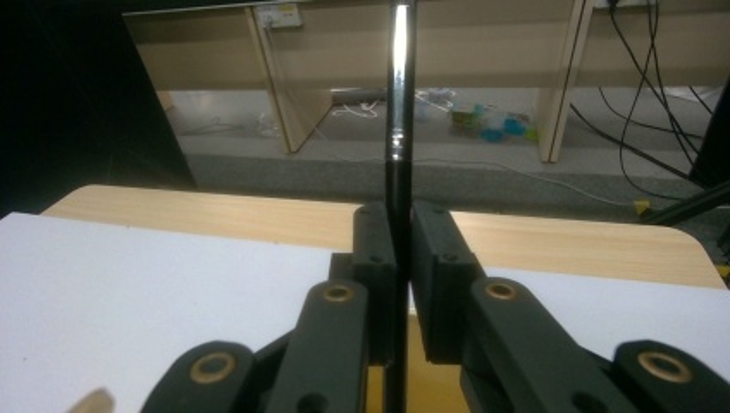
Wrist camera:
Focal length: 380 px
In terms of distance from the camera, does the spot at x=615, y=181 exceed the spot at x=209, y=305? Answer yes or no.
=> yes
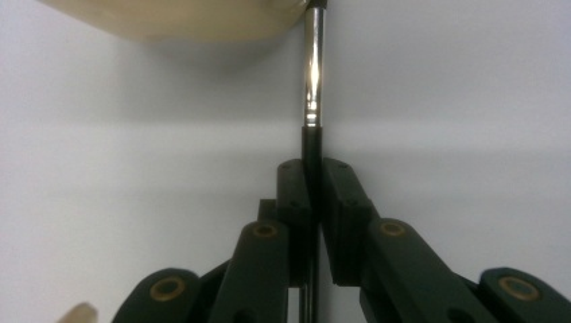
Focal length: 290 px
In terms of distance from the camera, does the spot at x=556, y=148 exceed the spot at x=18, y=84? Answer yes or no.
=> no
